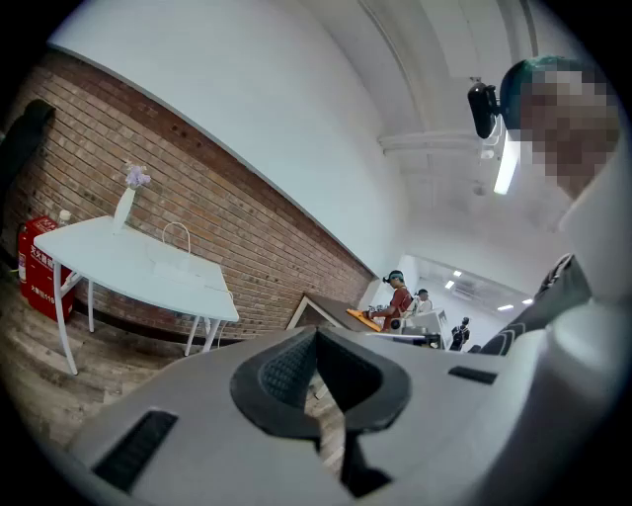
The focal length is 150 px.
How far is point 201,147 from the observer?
26.49 inches

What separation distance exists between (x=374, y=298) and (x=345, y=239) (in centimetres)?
173.2

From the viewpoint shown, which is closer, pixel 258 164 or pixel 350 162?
pixel 258 164

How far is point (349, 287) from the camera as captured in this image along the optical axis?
231.7 centimetres

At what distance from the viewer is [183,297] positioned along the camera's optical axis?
429 mm

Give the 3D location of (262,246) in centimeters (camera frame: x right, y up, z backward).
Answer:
(-43.7, 4.9, -116.6)

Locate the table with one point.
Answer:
[137, 269]

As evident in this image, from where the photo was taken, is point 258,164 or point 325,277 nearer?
point 258,164

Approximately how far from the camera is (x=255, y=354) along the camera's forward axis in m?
0.064

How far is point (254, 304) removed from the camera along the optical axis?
126.5cm

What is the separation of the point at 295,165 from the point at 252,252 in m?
0.740

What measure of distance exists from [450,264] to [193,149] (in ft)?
11.831

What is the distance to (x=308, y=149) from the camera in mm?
1017

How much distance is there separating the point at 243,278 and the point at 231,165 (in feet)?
2.769

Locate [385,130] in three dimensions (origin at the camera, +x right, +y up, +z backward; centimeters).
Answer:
(93.7, 164.7, -157.8)

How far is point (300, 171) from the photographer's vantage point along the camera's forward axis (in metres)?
1.038

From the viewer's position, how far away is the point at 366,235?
1923mm

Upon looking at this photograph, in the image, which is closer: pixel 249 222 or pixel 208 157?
pixel 208 157
